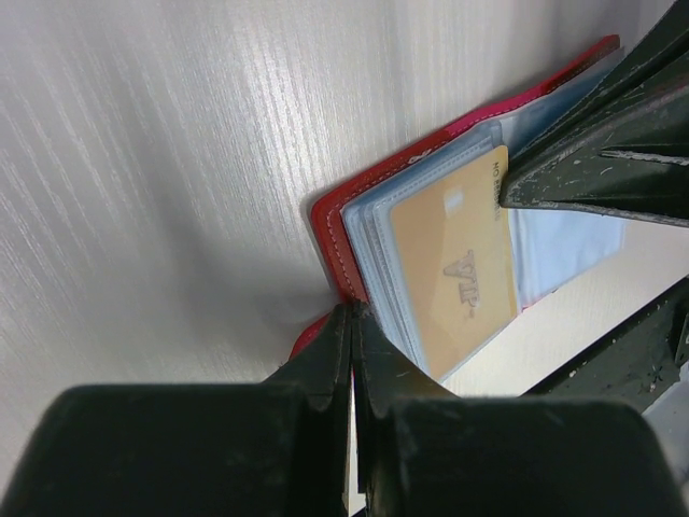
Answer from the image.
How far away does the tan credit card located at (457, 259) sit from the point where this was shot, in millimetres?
The estimated depth of the tan credit card located at (457, 259) from the camera is 159 mm.
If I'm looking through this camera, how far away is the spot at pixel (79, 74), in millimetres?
The spot at pixel (79, 74) lies at roughly 91 mm from the camera.
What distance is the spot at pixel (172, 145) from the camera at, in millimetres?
The spot at pixel (172, 145) lies at roughly 105 mm from the camera.
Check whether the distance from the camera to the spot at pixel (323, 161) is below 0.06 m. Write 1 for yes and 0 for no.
0
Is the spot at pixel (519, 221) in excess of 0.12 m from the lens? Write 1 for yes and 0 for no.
1
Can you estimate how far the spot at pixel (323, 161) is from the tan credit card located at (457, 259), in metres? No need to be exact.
From the tan credit card located at (457, 259) to the spot at pixel (323, 161) it is 0.06 m.
